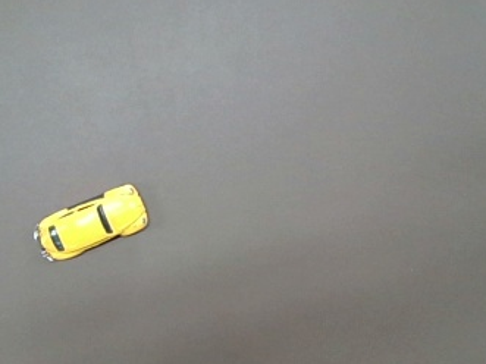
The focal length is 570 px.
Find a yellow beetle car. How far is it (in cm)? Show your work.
Position in the image: (84, 226)
Endpoints: (40, 244), (143, 203)
Apparent span = sqrt((143 - 40)**2 + (244 - 203)**2) = 111 px
Actual span ~ 10.8 cm
Distance = focal length * actual span / apparent span = 570 * 10.8 / 111 = 55.5 cm
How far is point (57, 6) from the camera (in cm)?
55.3
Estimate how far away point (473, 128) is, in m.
0.590
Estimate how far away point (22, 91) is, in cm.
55.9
